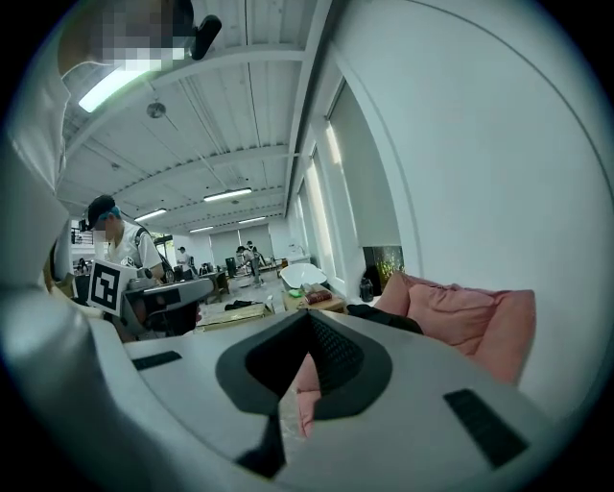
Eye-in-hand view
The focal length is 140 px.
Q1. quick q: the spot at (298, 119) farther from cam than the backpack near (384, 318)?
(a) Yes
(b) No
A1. (a) Yes

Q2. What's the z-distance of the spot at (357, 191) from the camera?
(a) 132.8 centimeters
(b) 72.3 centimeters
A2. (a) 132.8 centimeters

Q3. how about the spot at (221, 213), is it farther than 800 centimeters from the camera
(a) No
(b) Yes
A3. (a) No

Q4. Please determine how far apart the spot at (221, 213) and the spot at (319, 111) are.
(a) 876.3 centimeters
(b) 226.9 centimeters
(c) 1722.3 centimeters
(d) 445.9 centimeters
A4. (d) 445.9 centimeters

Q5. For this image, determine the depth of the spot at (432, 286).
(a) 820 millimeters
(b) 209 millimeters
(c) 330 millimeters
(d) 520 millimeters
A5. (d) 520 millimeters

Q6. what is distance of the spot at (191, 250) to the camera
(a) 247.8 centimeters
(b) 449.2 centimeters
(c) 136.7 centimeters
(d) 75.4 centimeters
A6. (b) 449.2 centimeters

